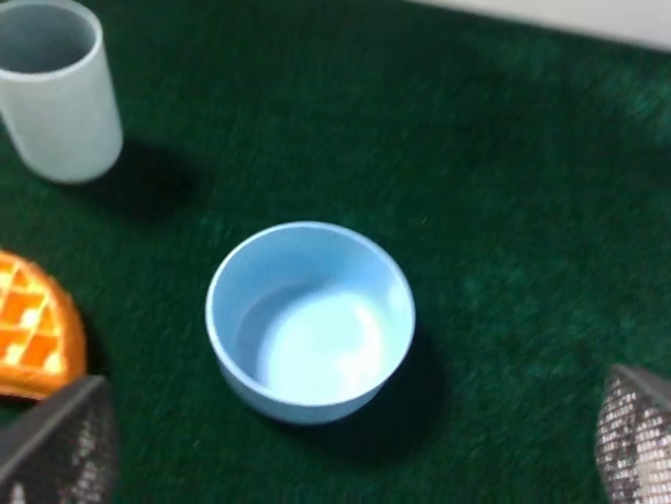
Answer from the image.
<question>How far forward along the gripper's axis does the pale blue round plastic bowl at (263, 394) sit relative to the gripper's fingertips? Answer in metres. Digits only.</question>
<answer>0.171</answer>
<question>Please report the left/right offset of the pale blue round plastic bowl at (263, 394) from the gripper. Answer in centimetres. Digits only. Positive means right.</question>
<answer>-3.9</answer>
